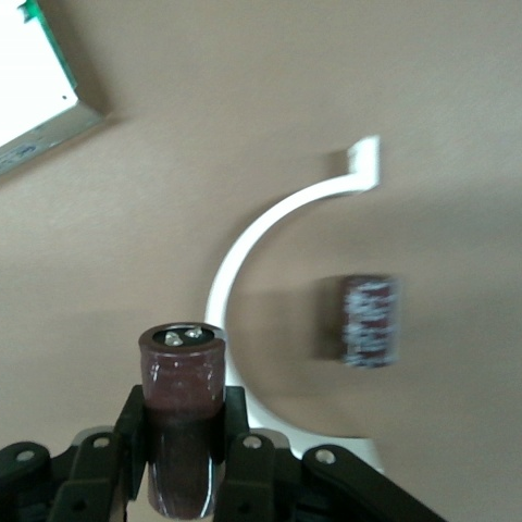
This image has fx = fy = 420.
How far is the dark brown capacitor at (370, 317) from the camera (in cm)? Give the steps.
Physical size ≈ 4.8 cm
Endpoints: (370, 275), (370, 367)
Apparent size = 367 - 275 = 92 px
Distance from the camera = focal length × physical size / apparent size = 420 × 4.8 / 92 = 21.9 cm
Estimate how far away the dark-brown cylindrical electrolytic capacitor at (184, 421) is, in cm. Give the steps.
Physical size ≈ 2.4 cm
Endpoints: (148, 421), (221, 421)
Apparent size = 221 - 148 = 73 px
Distance from the camera = focal length × physical size / apparent size = 420 × 2.4 / 73 = 13.8 cm
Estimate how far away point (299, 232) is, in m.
0.242
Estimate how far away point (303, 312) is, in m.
0.248
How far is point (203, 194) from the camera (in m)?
0.242
